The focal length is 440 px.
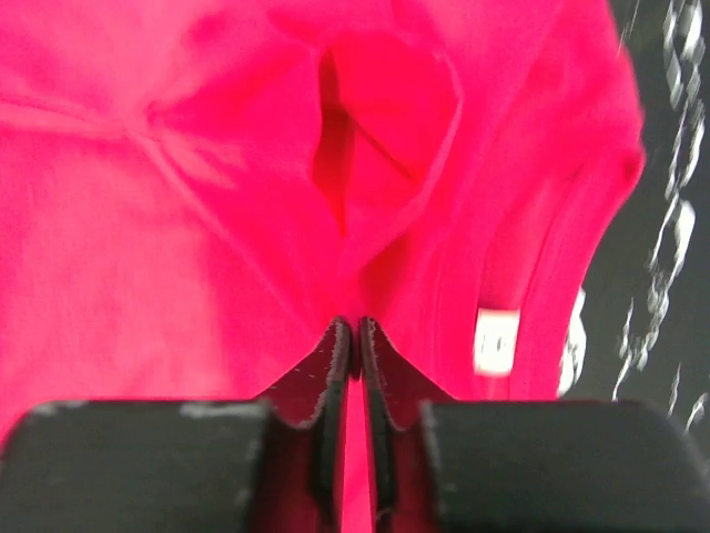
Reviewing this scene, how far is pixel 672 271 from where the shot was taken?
0.230 meters

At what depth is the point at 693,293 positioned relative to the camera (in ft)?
0.764

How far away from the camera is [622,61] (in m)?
0.202

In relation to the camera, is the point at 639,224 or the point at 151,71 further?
the point at 639,224

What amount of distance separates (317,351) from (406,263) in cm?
9.3

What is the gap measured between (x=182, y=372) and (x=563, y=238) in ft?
0.627

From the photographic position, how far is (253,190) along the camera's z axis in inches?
7.22

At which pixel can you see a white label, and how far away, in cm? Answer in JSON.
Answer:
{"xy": [494, 341], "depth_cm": 20.4}

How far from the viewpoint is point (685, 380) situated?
0.238 meters

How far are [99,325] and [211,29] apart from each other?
136 millimetres

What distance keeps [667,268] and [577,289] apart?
59 millimetres

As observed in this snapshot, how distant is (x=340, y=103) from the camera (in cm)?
18.4

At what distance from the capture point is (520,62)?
0.591ft

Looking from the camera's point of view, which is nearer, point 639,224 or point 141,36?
point 141,36

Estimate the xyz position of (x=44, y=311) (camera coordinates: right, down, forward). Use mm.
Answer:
(-139, 18, 190)

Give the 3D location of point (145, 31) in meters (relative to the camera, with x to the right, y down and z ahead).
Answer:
(-0.088, -0.099, 0.178)

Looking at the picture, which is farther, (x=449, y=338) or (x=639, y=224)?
(x=639, y=224)

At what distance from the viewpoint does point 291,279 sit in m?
0.193
